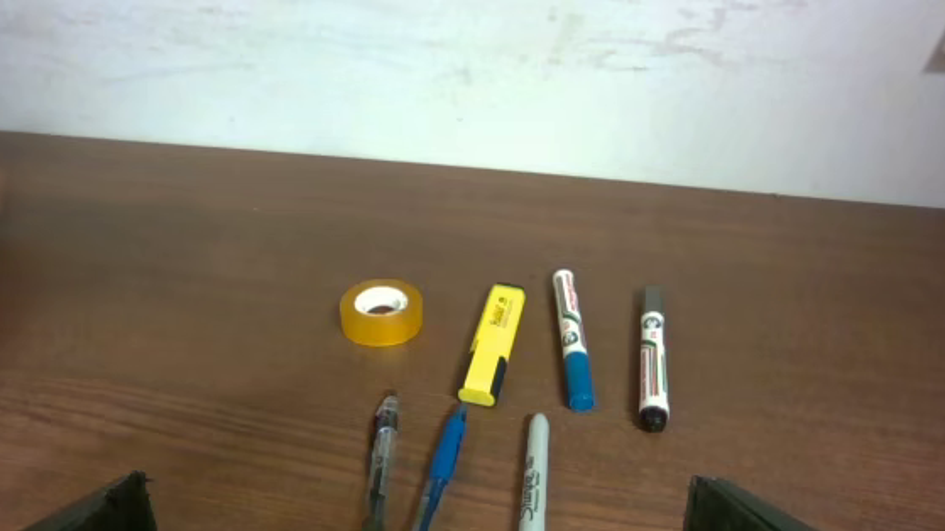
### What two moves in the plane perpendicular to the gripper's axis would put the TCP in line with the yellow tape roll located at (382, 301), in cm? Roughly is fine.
Left: 3 cm, down: 9 cm.

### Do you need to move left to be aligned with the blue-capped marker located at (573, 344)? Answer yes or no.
No.

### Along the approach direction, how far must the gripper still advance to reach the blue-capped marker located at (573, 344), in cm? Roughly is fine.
24 cm.

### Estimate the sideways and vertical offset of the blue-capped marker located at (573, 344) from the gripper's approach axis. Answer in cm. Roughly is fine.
Right: 9 cm, down: 10 cm.

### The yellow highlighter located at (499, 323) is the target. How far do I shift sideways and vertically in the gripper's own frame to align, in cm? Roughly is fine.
Right: 5 cm, down: 9 cm.

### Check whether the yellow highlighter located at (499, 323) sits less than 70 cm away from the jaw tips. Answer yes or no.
Yes.

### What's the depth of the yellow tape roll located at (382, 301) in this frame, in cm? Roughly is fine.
38 cm.

